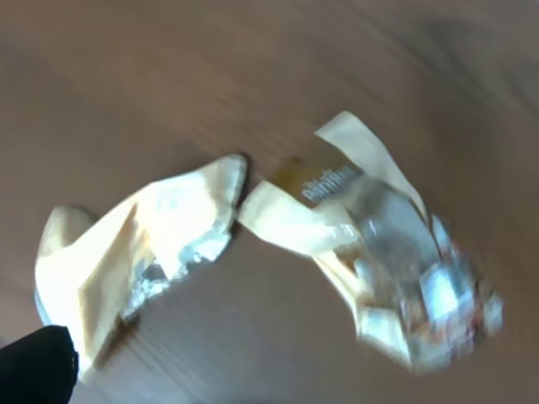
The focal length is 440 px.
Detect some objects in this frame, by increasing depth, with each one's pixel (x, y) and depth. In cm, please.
- crumpled plastic wrapper: [92, 278]; 32.8 cm
- crumpled plastic wrapper: [342, 204]; 36.2 cm

